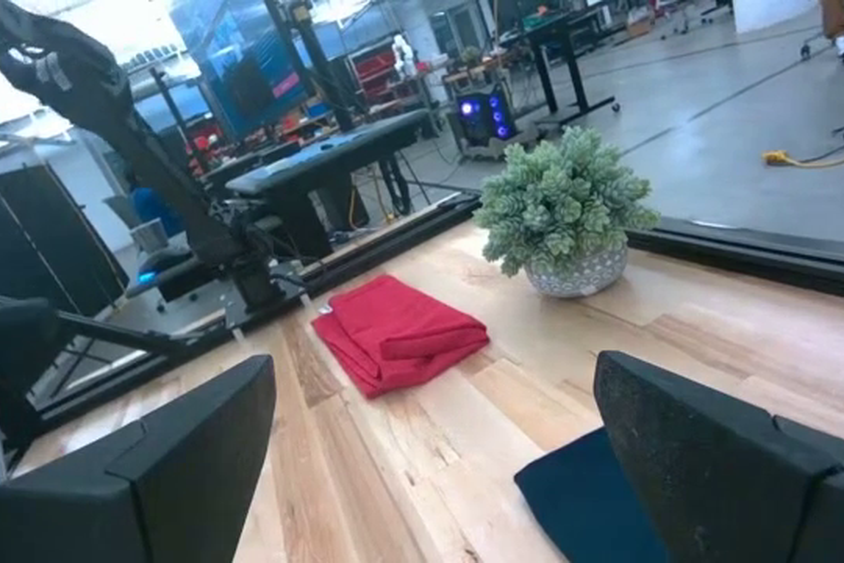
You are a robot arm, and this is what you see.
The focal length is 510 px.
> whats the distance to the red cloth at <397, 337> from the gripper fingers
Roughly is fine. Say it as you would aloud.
three hundred fifty-nine millimetres
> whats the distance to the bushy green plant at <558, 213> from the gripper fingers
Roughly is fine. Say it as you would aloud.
three hundred twenty-six millimetres
